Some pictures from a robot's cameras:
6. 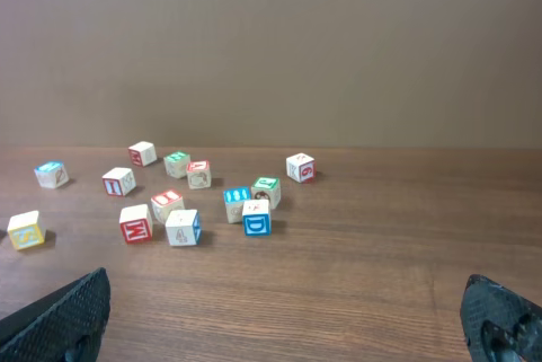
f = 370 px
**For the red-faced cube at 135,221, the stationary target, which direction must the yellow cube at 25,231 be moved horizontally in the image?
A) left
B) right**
B

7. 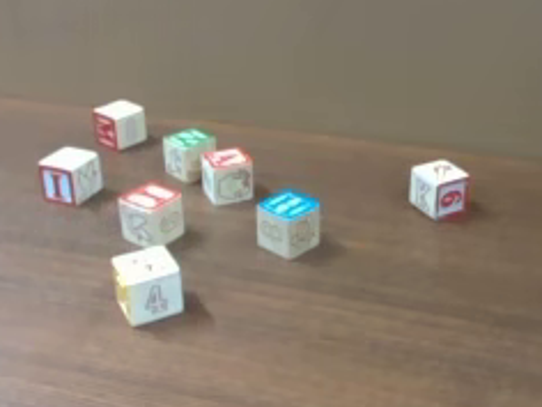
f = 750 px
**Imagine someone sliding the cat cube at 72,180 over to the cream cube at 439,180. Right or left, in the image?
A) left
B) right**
B

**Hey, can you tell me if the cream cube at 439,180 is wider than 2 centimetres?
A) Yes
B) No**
A

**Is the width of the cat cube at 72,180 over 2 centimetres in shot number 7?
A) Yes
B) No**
A

